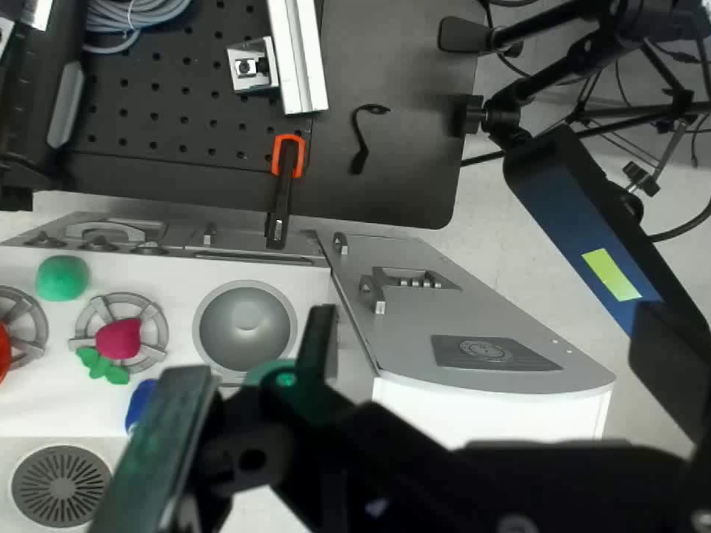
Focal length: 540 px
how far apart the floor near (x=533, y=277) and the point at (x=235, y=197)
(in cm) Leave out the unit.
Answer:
105.9
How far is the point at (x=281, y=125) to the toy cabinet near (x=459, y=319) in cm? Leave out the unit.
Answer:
32.9
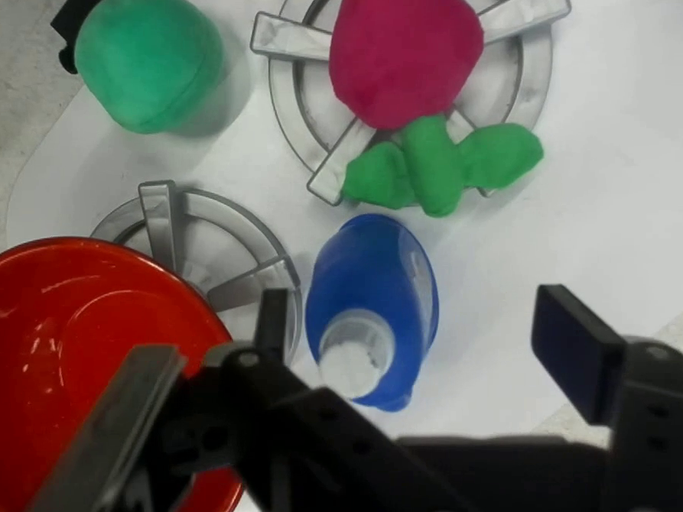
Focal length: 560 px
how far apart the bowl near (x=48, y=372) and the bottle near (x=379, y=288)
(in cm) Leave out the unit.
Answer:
20.3
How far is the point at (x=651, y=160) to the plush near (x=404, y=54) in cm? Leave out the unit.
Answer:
12.9
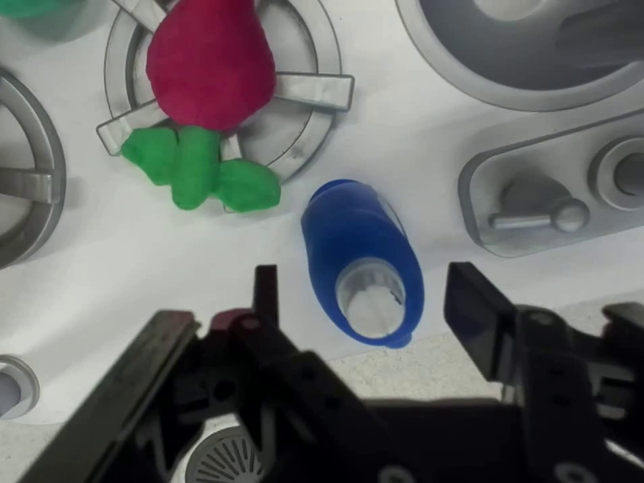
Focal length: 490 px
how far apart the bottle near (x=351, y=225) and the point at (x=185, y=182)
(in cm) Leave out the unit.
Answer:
9.5
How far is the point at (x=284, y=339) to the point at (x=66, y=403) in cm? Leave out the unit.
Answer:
27.3
